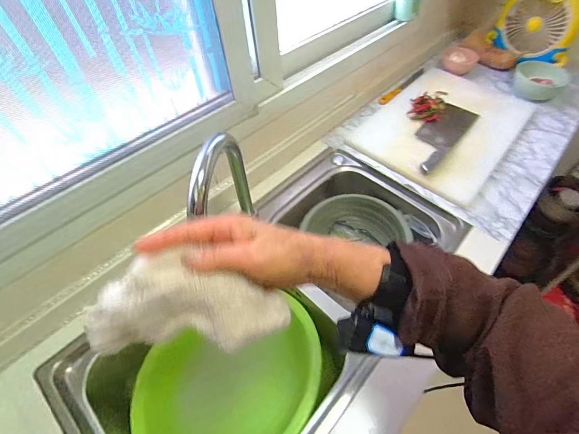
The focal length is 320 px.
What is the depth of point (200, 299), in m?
0.24
